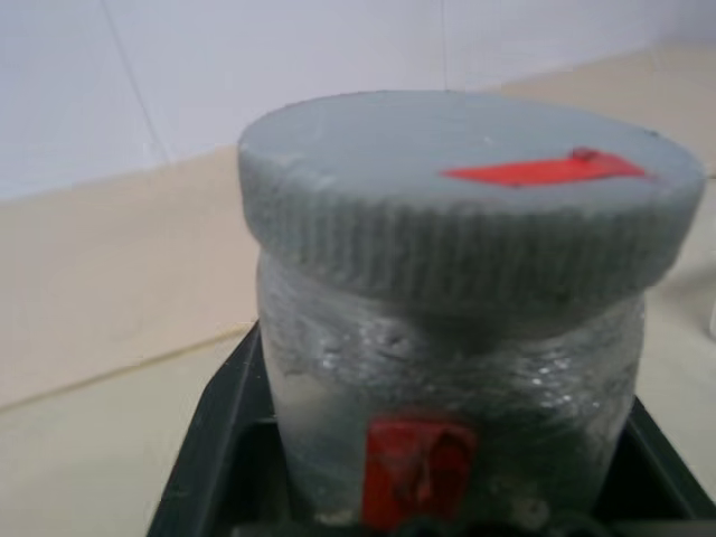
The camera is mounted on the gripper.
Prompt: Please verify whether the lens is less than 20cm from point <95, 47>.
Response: No.

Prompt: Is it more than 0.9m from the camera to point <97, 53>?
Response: No.

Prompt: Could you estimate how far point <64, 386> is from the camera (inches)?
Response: 7.7

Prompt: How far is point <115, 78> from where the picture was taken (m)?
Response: 0.460

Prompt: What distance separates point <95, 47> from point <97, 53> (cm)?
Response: 0.5

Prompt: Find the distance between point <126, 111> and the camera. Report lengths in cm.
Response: 47.6

